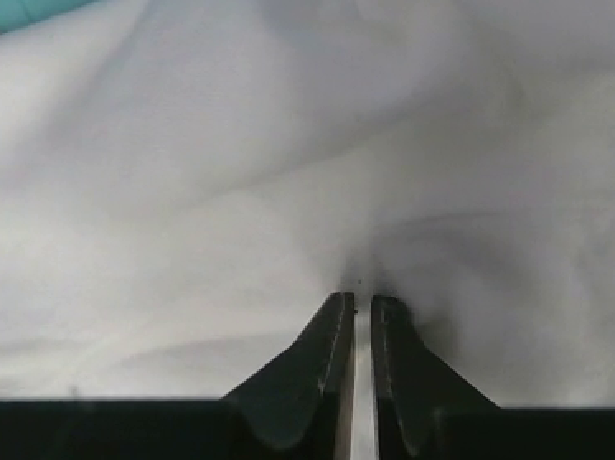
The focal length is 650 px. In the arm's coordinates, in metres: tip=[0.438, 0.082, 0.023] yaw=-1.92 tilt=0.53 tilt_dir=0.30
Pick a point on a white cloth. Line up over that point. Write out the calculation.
White cloth: pixel (538, 106)
Spot straight below the gripper: (361, 307)
Offset right in the image ≈ 0.034 m
Offset up in the image ≈ 0.051 m
Image right, in the arm's axes = (cos(yaw), sin(yaw)) = (cos(-1.92), sin(-1.92)) = (-0.342, -0.940)
Image up, in the arm's axes = (-sin(yaw), cos(yaw)) = (0.940, -0.342)
Move = offset right · image right + offset up · image up = 0.034 · (-0.342, -0.940) + 0.051 · (0.940, -0.342) = (0.036, -0.049) m
Target = tip + move = (0.438, 0.082) + (0.036, -0.049) = (0.474, 0.033) m
Distance to move = √(0.036² + (-0.049)²) = 0.061 m
Lined up before the move (within 0.02 m)? 0.061 ≥ 0.02, so no
